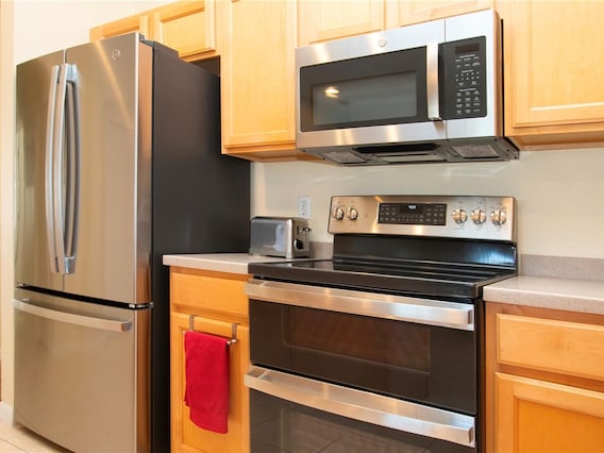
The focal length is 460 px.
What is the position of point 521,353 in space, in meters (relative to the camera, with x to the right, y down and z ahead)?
(0.57, 0.33, 1.19)

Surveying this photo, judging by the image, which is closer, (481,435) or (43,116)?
(481,435)

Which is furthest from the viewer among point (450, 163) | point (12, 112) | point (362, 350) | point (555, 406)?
point (12, 112)

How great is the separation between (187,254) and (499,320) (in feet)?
4.38

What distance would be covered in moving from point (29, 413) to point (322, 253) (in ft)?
5.32

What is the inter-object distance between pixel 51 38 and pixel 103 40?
86 cm

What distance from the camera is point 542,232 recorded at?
5.51ft

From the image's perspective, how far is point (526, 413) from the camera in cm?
119

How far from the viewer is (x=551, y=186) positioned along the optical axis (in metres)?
1.67

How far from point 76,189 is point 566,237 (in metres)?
1.97

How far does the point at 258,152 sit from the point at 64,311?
1.12 meters

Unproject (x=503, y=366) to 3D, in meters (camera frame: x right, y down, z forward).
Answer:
(0.54, 0.38, 1.23)

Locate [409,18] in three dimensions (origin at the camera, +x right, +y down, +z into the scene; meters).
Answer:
(0.39, -0.75, 1.65)

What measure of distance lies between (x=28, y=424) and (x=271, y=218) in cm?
156

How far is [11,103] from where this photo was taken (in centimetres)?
245

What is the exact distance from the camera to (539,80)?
1431mm

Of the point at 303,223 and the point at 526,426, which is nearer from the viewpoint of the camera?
the point at 526,426

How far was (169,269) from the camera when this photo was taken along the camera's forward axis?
1957 mm

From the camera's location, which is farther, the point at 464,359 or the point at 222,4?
the point at 222,4

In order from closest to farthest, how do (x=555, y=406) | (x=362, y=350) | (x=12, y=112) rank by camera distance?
1. (x=555, y=406)
2. (x=362, y=350)
3. (x=12, y=112)

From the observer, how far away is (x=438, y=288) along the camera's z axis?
4.14ft

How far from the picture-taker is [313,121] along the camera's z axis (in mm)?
1791

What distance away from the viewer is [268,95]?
1974mm
